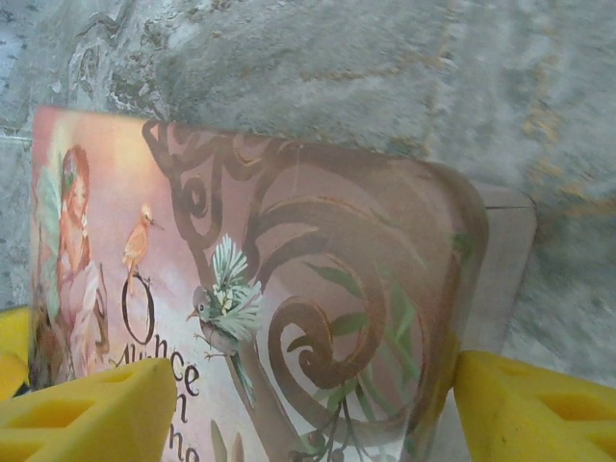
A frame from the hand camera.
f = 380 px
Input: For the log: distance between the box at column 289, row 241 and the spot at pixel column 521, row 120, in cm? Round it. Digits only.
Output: 10
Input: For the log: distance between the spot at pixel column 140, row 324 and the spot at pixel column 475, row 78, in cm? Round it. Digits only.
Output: 15
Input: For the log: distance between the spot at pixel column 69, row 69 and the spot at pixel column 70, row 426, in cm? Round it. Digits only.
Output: 45
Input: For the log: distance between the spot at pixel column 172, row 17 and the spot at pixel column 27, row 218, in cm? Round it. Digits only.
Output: 43
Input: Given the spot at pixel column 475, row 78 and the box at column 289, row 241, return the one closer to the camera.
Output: box at column 289, row 241
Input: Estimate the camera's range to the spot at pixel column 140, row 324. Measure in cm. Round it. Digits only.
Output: 13
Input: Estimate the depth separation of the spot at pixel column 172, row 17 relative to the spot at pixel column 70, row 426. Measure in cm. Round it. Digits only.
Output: 20
